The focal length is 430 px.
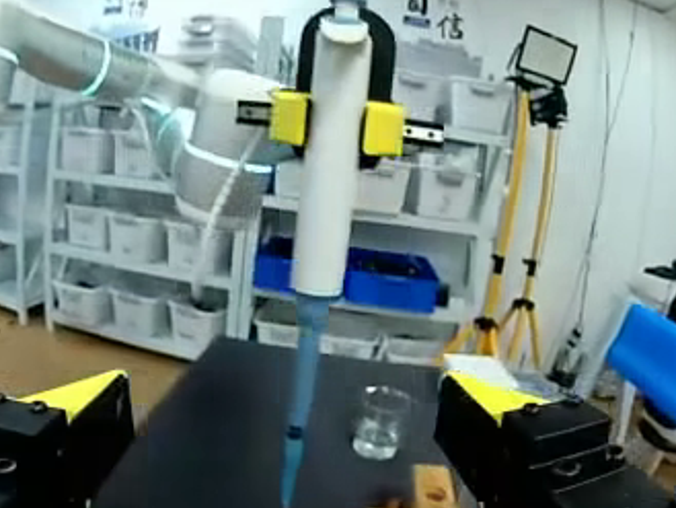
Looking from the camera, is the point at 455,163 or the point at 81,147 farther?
the point at 81,147

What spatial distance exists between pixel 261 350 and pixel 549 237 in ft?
7.085

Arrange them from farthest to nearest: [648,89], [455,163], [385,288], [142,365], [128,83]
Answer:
1. [648,89]
2. [142,365]
3. [385,288]
4. [455,163]
5. [128,83]

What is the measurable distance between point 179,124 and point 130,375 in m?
1.768

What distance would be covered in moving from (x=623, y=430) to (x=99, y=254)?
2.312m

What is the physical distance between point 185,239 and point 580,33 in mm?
2658

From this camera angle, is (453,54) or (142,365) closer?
(142,365)

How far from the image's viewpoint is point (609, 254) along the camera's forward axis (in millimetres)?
2416

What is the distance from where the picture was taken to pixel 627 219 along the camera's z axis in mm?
2376

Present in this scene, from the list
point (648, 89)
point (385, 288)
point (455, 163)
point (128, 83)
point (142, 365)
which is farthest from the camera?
point (648, 89)

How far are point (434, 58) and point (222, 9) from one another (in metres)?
1.312

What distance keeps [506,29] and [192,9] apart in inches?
76.68

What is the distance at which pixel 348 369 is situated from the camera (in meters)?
0.794

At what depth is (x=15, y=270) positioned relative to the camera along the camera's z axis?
247.4cm

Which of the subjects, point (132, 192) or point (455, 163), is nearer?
point (455, 163)

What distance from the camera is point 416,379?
0.784m

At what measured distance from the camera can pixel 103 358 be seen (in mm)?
2026

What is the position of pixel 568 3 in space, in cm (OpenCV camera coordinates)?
(153.9, -155.2, 216.1)

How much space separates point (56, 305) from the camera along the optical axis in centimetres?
217.9

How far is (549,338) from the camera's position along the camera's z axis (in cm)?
251.5

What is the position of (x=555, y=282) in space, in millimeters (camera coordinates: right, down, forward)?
(1358, 194, 2454)

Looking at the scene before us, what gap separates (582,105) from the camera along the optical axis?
227.3 cm

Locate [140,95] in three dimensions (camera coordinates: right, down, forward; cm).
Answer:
(-33.9, -27.4, 66.1)
